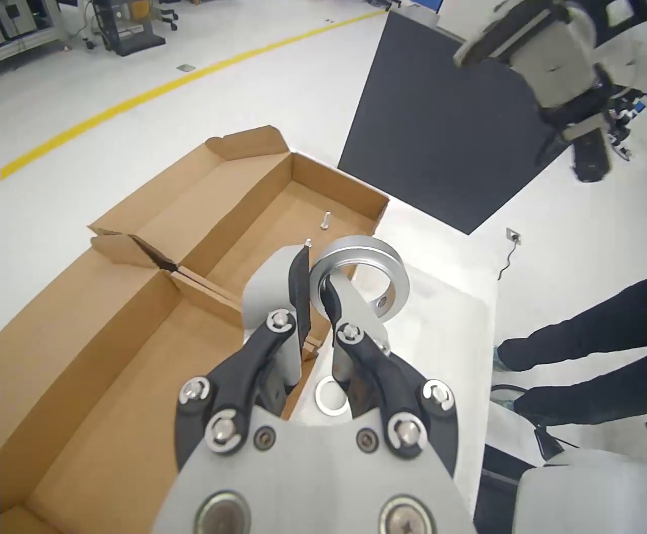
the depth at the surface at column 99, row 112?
149.2 centimetres
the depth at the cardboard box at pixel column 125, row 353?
29.2 centimetres
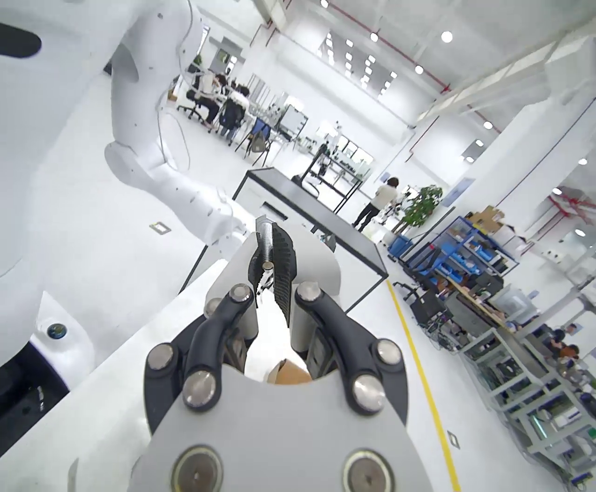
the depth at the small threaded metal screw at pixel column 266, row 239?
12.6 centimetres
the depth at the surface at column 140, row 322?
113.2 centimetres
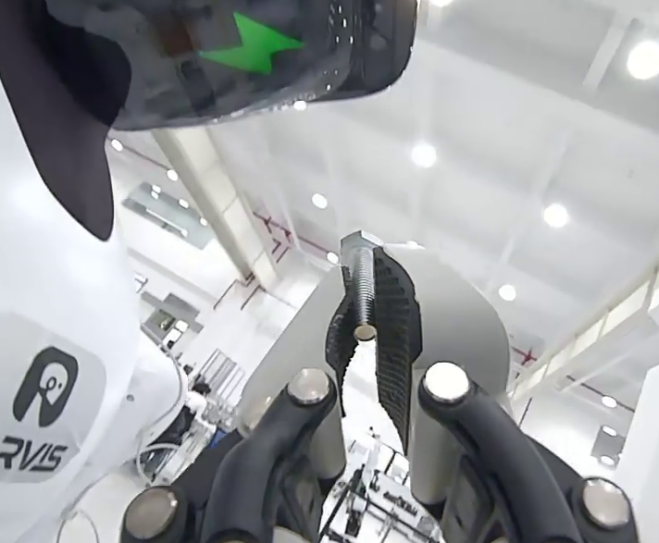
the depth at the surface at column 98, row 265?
24.5 centimetres
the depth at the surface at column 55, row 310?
20.8 centimetres
